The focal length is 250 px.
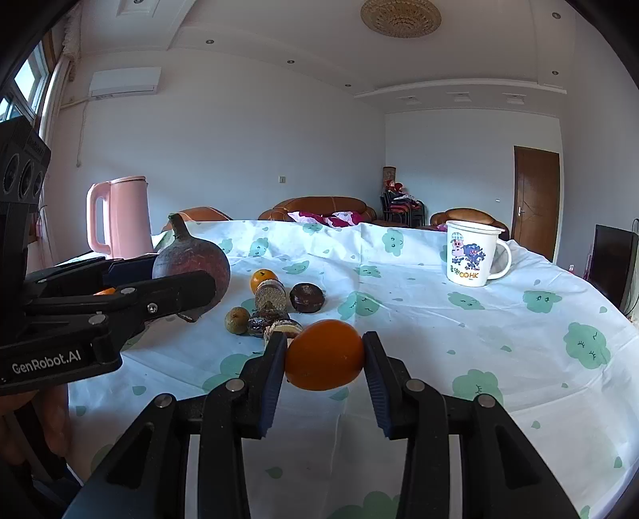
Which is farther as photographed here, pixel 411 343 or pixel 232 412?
pixel 411 343

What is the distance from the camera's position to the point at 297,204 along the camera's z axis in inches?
118.90

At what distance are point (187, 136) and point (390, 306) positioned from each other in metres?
2.789

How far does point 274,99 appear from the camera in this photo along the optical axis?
2612mm

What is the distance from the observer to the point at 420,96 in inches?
123.05

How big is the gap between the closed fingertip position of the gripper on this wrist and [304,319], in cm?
12.5

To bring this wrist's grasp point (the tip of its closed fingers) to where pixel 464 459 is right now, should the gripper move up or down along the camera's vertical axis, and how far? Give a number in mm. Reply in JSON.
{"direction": "down", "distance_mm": 21}

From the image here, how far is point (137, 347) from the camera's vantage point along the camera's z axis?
7.06 inches

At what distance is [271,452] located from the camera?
10.5 cm

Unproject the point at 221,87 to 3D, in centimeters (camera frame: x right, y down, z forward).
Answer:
(-119.3, -221.9, 208.2)

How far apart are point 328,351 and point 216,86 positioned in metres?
3.209

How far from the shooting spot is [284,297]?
259 millimetres

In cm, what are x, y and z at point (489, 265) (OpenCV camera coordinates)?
(27.1, -1.6, 33.1)

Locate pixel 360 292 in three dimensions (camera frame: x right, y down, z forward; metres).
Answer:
(0.046, 0.020, 0.297)

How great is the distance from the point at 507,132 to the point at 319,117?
321.9 centimetres

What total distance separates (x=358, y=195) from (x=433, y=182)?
4.738 feet

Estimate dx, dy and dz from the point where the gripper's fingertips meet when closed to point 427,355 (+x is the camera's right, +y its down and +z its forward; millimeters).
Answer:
(88, 32, 59)

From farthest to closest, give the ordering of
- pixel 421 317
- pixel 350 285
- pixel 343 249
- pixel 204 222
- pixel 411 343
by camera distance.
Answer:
1. pixel 204 222
2. pixel 343 249
3. pixel 350 285
4. pixel 421 317
5. pixel 411 343

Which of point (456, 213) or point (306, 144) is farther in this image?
point (456, 213)

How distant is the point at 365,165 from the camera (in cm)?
411.2

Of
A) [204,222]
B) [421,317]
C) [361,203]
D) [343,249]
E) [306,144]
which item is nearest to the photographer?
[421,317]

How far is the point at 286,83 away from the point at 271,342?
3.734 m

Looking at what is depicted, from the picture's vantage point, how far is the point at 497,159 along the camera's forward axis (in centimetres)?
300.8

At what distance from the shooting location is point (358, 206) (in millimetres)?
3740

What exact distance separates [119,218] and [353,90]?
171.01 inches

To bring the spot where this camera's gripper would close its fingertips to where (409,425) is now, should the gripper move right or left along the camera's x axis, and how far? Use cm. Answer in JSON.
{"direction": "right", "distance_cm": 2.7}
